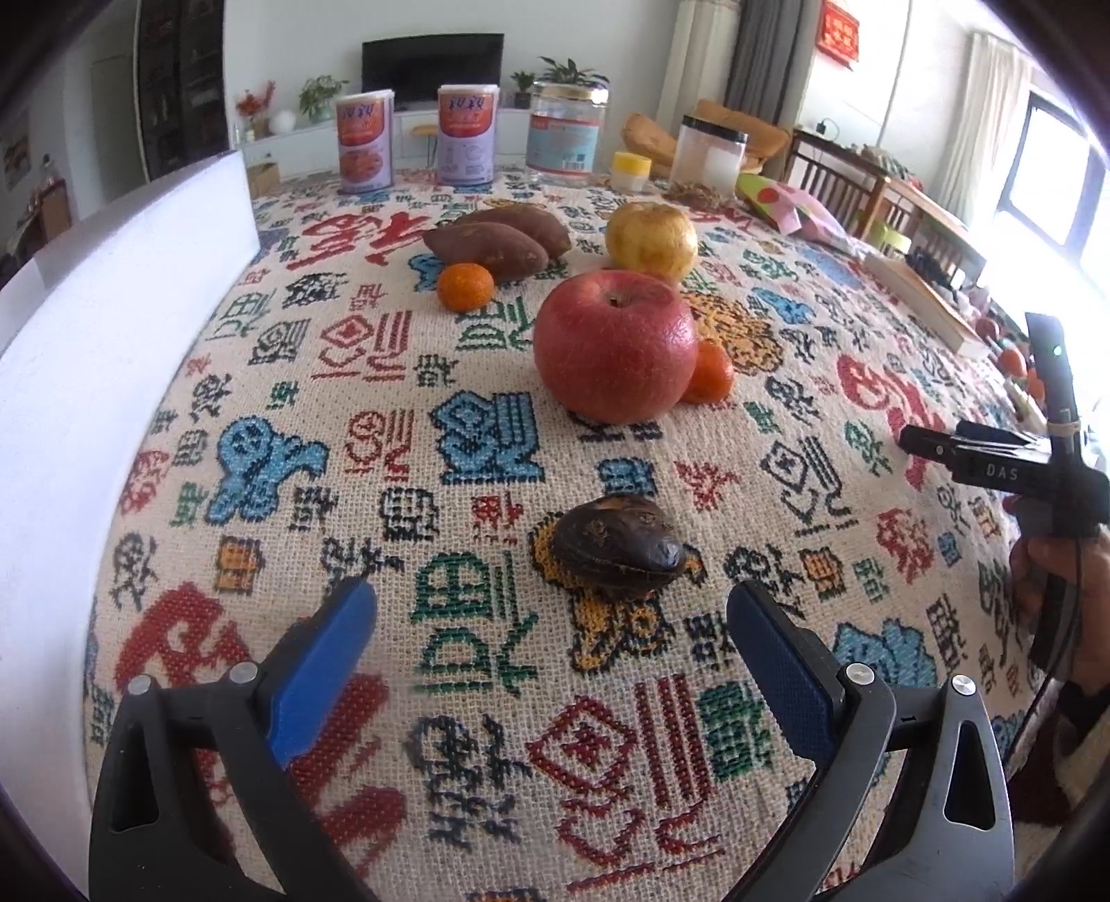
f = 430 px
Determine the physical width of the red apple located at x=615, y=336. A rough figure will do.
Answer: 6 centimetres.
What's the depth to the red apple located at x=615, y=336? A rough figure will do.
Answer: 14 centimetres.
